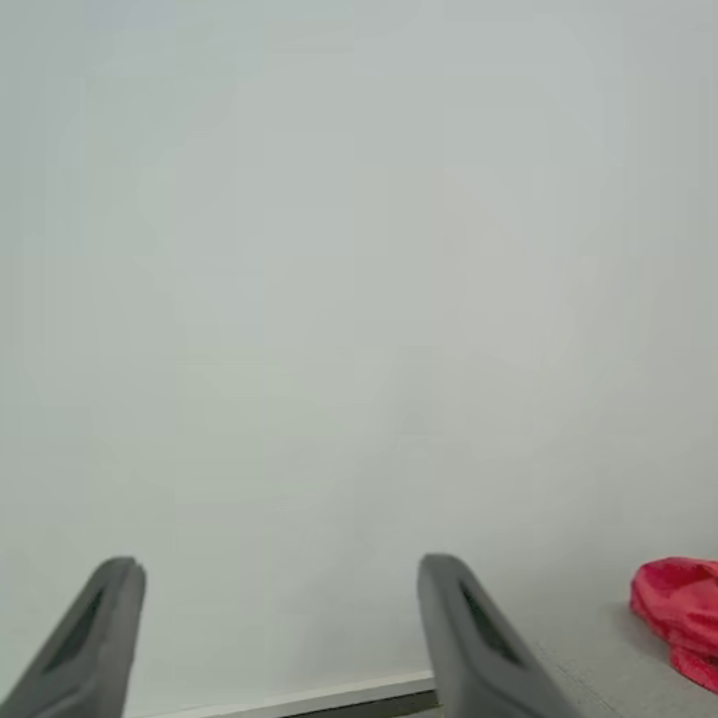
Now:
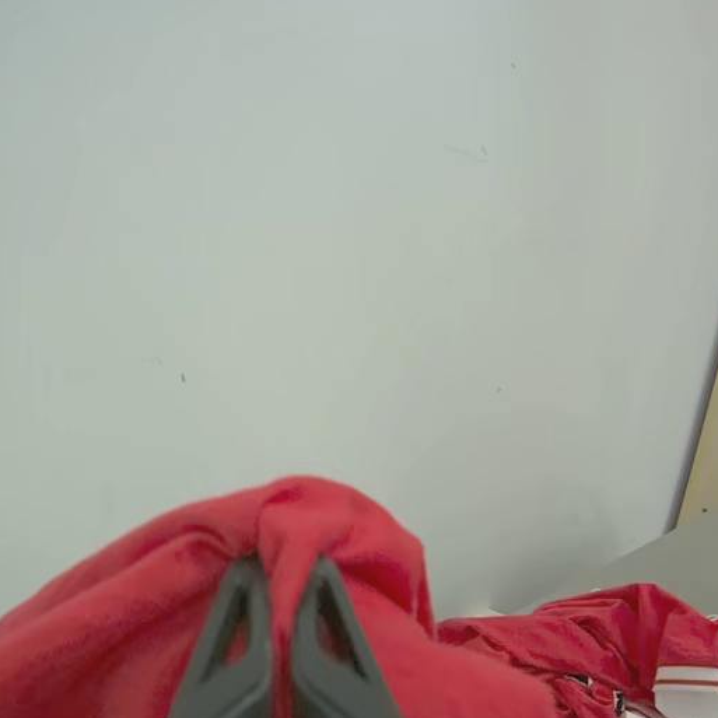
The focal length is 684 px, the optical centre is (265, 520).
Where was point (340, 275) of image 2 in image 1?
[636, 167]
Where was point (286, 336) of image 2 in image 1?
[560, 223]
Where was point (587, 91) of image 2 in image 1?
out of view
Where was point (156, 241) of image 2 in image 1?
[459, 81]
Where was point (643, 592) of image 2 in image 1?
out of view
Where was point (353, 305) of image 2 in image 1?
[639, 206]
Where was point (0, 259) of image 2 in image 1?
[306, 65]
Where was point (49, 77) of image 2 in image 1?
out of view
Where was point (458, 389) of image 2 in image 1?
out of view
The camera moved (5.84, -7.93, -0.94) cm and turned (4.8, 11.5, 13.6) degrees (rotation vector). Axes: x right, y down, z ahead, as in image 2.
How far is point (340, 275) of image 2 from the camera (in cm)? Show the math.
Match in image 1: (636, 167)
Lens distortion: too large to triangulate
Depth ~ 74.7 cm
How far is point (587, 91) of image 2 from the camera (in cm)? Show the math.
Match in image 1: out of view, so can't triangulate
Depth ~ 94.2 cm
